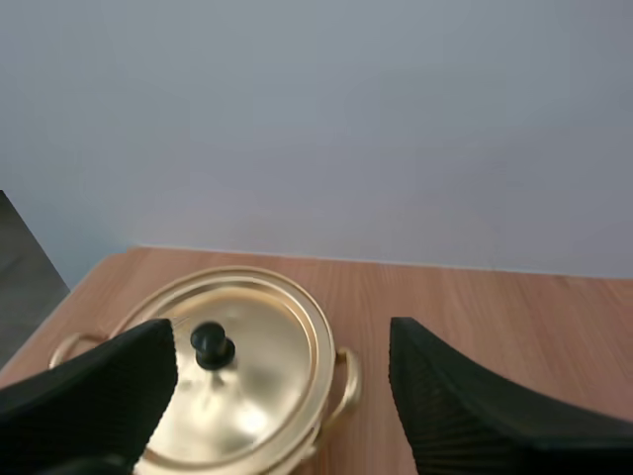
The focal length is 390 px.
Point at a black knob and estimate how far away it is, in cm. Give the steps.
Location: (213, 344)
Opposite edges: (201, 324), (222, 367)
Size in pixels = sqrt((222 - 201)**2 + (367 - 324)**2) = 48 px
Physical size ~ 3.3 cm
Distance = focal length * physical size / size in pixels = 390 * 3.3 / 48 = 26.8 cm
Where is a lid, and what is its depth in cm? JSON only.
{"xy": [262, 387], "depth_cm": 25.1}
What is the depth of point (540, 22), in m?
0.292
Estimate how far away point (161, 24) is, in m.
0.319
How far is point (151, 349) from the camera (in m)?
0.104
